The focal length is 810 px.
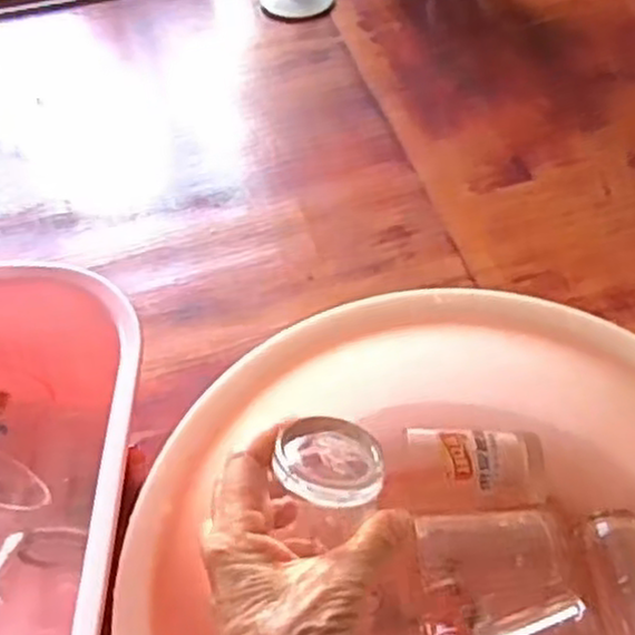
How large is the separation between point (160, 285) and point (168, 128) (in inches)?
8.12

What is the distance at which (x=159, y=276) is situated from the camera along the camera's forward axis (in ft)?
2.132

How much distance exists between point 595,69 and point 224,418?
1.853ft

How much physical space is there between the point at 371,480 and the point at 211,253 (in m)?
0.347

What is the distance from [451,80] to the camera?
0.785 meters

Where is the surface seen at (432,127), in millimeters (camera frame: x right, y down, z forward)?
(105, -174, 735)

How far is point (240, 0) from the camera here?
88.6cm

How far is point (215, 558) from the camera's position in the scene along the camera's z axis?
0.335m

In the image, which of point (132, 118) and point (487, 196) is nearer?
point (487, 196)

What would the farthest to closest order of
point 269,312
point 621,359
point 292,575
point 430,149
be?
point 430,149 > point 269,312 > point 621,359 > point 292,575

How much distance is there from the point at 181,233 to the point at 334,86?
22.2 cm

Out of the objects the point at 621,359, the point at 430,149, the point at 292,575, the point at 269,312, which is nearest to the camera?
the point at 292,575

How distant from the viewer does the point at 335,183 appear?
697 millimetres

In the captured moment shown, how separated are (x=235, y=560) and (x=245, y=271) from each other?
34.7 cm

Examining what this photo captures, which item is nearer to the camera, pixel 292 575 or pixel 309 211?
pixel 292 575

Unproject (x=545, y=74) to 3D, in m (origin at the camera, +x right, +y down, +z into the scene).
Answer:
(0.225, -0.241, 0.790)

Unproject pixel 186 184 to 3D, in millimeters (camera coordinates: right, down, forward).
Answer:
(-116, -119, 719)

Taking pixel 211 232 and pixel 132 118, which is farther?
pixel 132 118

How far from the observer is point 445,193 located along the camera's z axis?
2.241ft

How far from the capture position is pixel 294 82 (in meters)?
0.784

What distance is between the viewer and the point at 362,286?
0.633 m

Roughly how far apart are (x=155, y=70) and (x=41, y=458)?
47.2 centimetres

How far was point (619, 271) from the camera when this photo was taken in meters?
0.622
